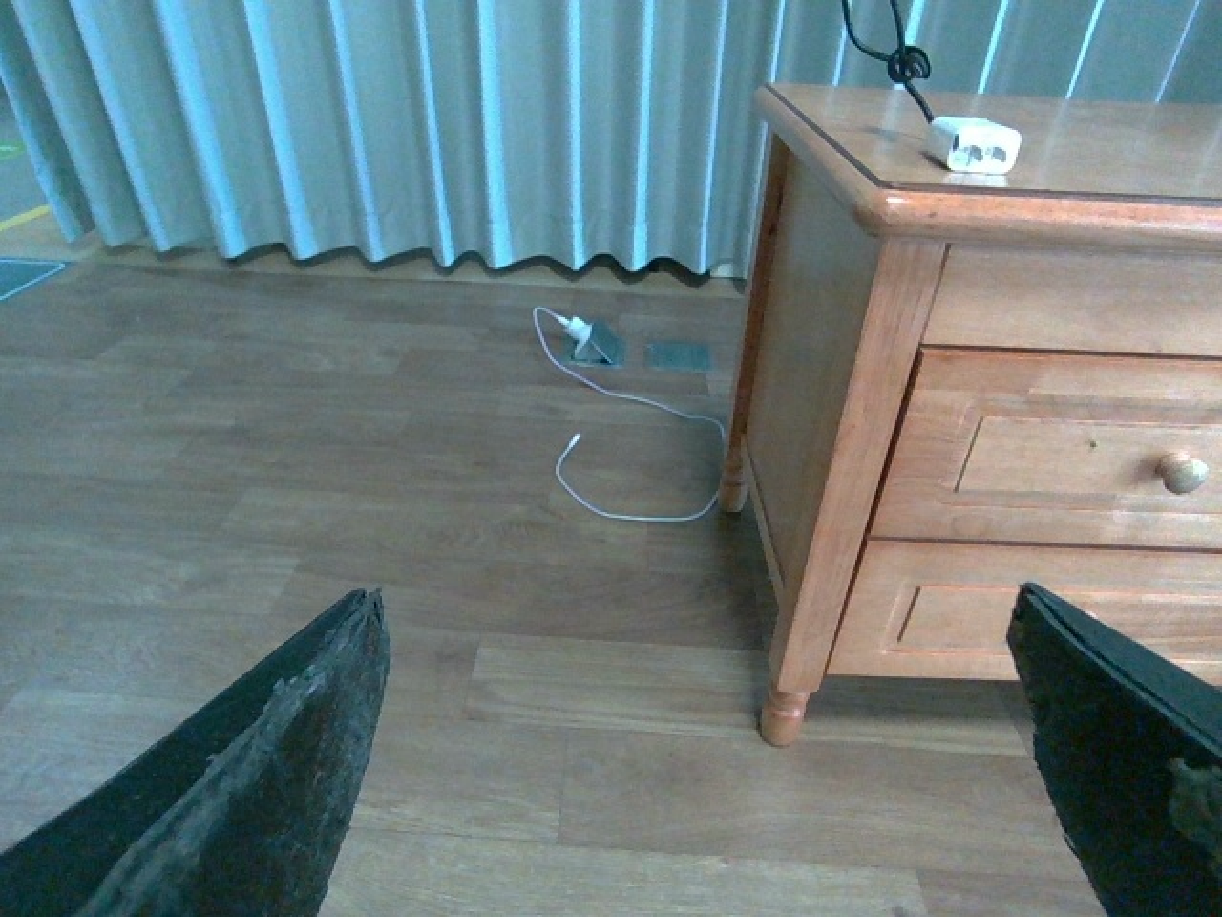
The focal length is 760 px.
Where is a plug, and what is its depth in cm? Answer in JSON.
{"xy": [969, 144], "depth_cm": 42.5}
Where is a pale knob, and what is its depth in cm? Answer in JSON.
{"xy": [1180, 472], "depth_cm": 50.1}
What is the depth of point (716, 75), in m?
1.45
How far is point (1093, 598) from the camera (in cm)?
58.1
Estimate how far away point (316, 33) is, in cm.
141.4
